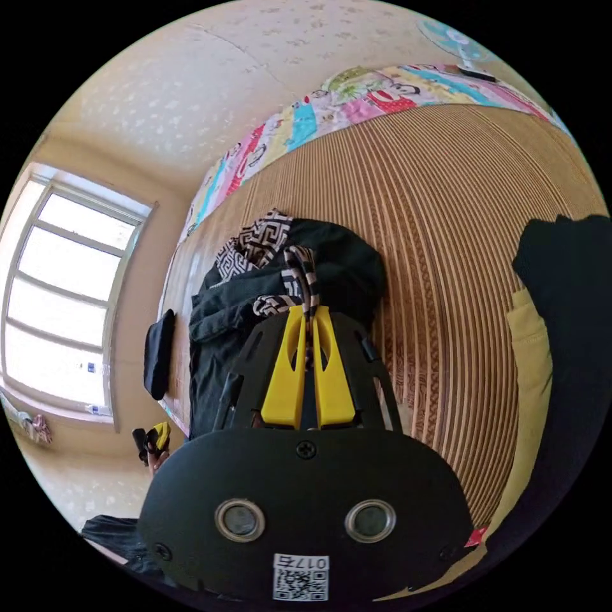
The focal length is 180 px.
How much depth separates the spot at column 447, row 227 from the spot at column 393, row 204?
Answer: 53 mm
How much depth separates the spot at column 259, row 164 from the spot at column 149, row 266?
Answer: 593 mm
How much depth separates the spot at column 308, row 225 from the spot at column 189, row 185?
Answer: 957 mm
